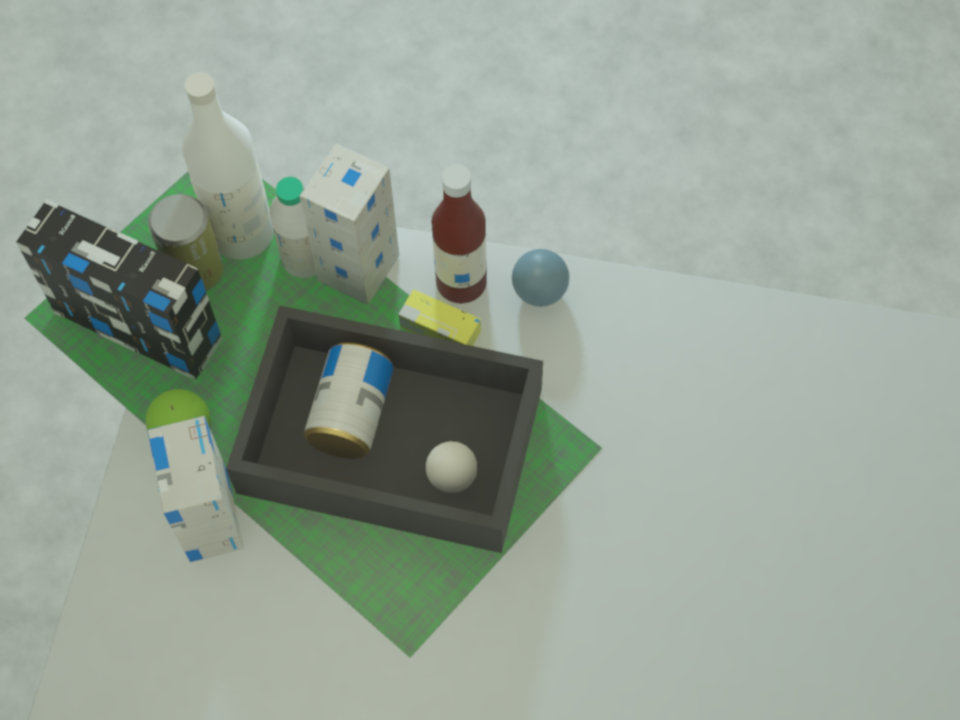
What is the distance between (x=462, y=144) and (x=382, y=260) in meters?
1.117

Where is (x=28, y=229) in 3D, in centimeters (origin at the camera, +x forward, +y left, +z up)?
(174.8, 48.3, 14.0)

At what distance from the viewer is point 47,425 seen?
2.722m

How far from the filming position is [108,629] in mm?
1734

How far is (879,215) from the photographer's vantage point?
287.5 cm

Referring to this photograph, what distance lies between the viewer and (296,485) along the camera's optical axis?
1723mm

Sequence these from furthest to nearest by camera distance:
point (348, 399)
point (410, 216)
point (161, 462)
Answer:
point (410, 216)
point (348, 399)
point (161, 462)

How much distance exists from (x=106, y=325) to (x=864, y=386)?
858 mm

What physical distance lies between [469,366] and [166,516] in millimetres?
379

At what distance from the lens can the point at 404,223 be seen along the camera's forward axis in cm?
288.0

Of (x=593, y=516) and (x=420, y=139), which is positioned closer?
(x=593, y=516)

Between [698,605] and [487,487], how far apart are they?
261mm

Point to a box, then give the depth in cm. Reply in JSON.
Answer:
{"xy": [195, 489], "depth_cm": 163.4}

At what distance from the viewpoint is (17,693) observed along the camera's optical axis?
2.529m

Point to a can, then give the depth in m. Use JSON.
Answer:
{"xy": [187, 235], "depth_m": 1.797}

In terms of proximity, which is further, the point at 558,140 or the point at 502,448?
the point at 558,140

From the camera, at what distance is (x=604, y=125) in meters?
2.962

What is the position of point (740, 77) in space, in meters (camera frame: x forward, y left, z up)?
(3.003, -0.479, 0.519)

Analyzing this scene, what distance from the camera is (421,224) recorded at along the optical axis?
2878 mm
